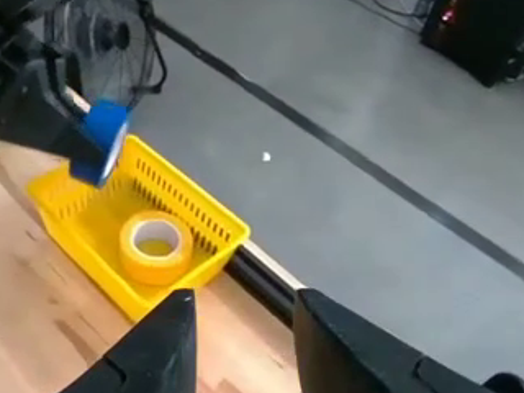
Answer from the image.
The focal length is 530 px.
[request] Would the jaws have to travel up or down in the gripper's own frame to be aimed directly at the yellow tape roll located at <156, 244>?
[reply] Move down.
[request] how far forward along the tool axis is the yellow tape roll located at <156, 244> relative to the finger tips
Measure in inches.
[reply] 13 inches.
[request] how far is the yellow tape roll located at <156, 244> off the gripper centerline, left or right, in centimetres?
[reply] Just about 5 centimetres left.
